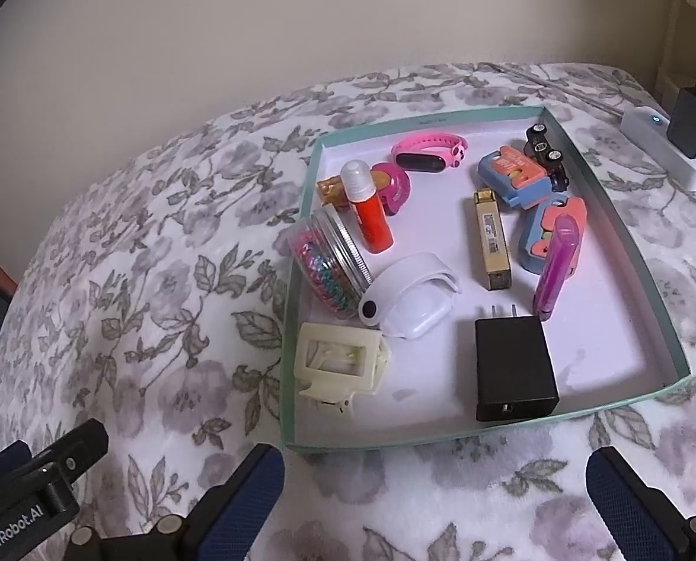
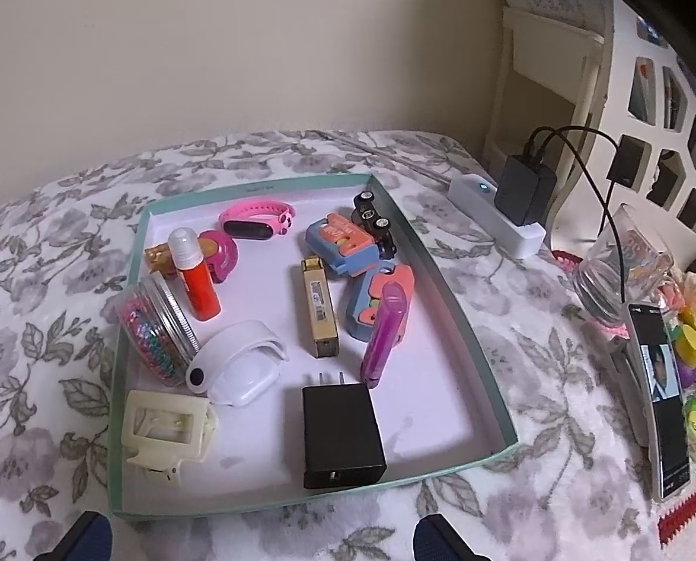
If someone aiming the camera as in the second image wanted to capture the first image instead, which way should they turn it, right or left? left
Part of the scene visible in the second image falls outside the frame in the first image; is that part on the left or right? right
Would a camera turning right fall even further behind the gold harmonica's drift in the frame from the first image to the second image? yes
